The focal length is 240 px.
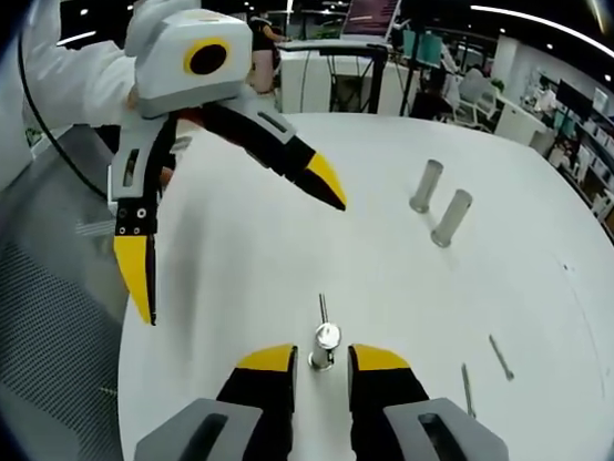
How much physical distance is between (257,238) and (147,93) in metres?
0.166

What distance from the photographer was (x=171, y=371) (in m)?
0.136

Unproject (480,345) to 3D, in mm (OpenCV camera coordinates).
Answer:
(154, 99, 148)

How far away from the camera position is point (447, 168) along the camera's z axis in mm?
343

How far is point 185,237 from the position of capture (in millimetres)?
230

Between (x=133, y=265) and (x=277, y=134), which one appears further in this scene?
(x=277, y=134)

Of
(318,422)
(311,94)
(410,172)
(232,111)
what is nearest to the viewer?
(318,422)

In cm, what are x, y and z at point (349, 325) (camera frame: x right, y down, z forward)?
(3.3, 7.3, 17.0)

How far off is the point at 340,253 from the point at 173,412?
202mm

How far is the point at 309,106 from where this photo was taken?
189.4 centimetres

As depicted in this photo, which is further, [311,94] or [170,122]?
[311,94]

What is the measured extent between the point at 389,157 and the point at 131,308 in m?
0.399

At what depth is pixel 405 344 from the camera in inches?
6.18

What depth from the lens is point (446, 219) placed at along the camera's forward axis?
0.210 metres

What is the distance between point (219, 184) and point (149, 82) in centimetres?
20.6

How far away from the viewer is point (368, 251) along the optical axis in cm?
22.1

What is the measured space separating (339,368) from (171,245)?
20.3 cm

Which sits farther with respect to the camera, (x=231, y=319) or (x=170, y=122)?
(x=231, y=319)

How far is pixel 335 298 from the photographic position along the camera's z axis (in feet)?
0.611

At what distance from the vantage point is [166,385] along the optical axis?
127 mm

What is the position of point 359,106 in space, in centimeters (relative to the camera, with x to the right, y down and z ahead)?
(46.9, -112.4, 189.0)

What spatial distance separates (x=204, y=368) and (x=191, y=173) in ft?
0.905

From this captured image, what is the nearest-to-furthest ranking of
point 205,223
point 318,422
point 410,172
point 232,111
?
1. point 318,422
2. point 232,111
3. point 205,223
4. point 410,172
